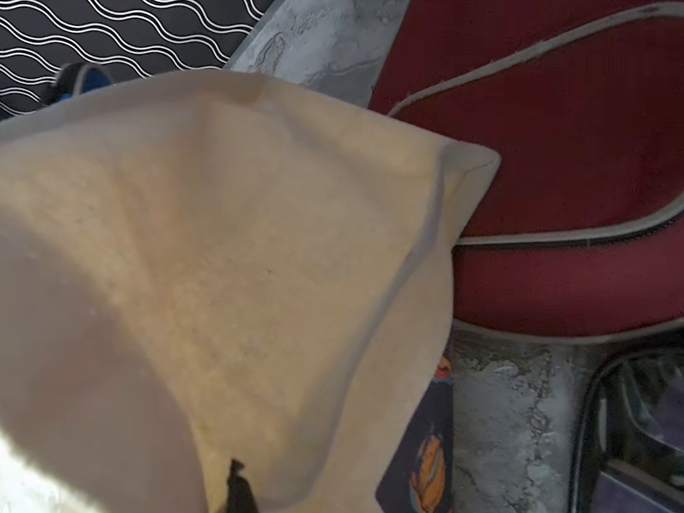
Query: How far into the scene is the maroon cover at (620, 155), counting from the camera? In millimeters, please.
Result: 202
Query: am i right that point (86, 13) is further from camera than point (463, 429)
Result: Yep
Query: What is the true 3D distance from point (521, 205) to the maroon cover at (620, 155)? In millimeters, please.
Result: 39
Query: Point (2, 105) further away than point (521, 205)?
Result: Yep
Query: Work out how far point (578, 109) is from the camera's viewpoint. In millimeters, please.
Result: 213
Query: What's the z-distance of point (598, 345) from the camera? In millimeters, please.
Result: 238
